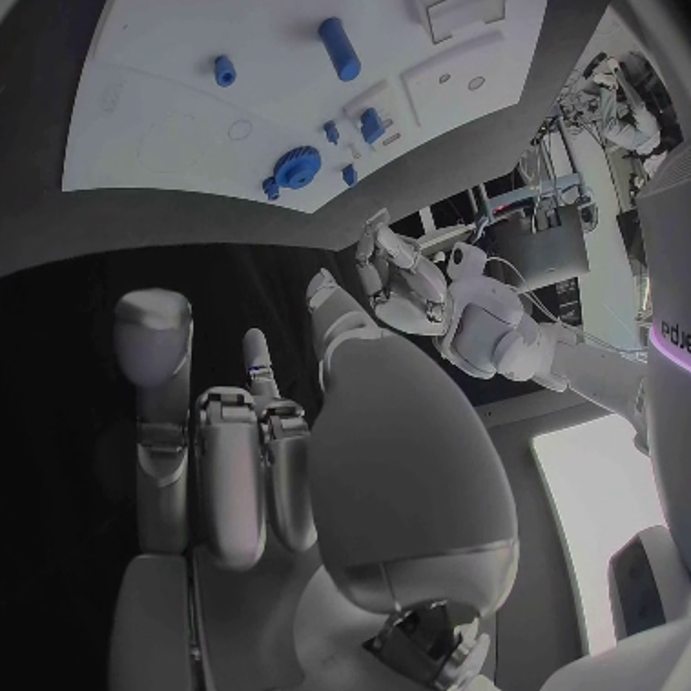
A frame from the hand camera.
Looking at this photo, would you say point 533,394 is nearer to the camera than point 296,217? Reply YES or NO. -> NO
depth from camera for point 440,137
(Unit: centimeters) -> 33.2 centimeters
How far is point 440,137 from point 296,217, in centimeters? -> 28.0 centimeters
